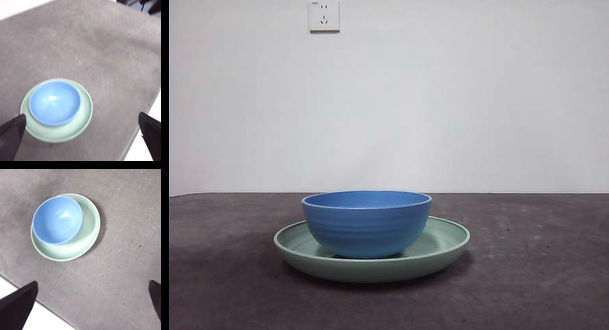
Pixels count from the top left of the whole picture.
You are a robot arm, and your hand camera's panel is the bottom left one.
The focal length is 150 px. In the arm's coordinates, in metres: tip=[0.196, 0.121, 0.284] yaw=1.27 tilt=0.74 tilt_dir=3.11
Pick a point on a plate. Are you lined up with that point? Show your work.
Plate: at (89, 233)
Where the gripper would land, going straight down: (118, 296)
Gap right in the image: about -0.071 m
Gap up in the image: about 0.167 m
Image right, in the arm's axes = (cos(yaw), sin(yaw)) = (cos(1.27), sin(1.27)) = (0.296, 0.955)
Image up, in the arm's axes = (-sin(yaw), cos(yaw)) = (-0.955, 0.296)
Move = gap right * image right + gap up * image up = -0.071 * (0.296, 0.955) + 0.167 * (-0.955, 0.296) = (-0.181, -0.018) m
New position = tip + move = (0.196, 0.121) + (-0.181, -0.018) = (0.015, 0.103) m
Distance to move = sqrt((-0.181)^2 + (-0.018)^2) = 0.182 m
Lined up (within 0.02 m)? 0.182 >= 0.02, so no
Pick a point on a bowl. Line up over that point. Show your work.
Bowl: at (57, 219)
Where the gripper would land, going straight down: (118, 296)
Gap right in the image: about -0.164 m
Gap up in the image: about 0.216 m
Image right, in the arm's axes = (cos(yaw), sin(yaw)) = (cos(1.27), sin(1.27)) = (0.296, 0.955)
Image up, in the arm's axes = (-sin(yaw), cos(yaw)) = (-0.955, 0.296)
Move = gap right * image right + gap up * image up = -0.164 * (0.296, 0.955) + 0.216 * (-0.955, 0.296) = (-0.255, -0.093) m
New position = tip + move = (0.196, 0.121) + (-0.255, -0.093) = (-0.059, 0.028) m
Distance to move = sqrt((-0.255)^2 + (-0.093)^2) = 0.271 m
Already lined up (within 0.02 m)? 0.271 >= 0.02, so no
